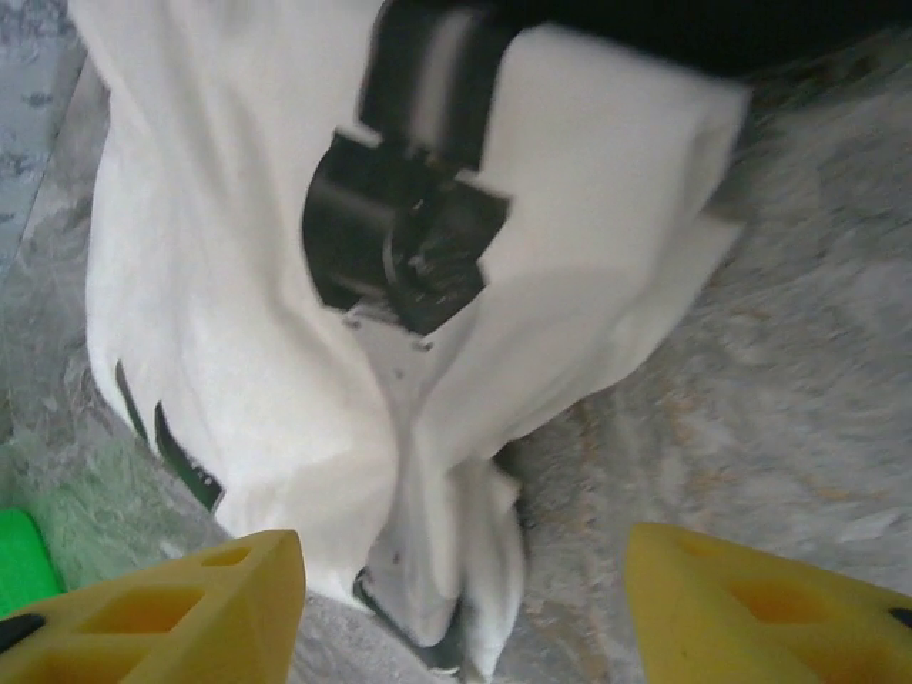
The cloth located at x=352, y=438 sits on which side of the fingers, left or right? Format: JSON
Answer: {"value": "left"}
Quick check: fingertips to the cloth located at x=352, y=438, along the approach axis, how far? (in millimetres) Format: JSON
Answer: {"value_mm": 83}
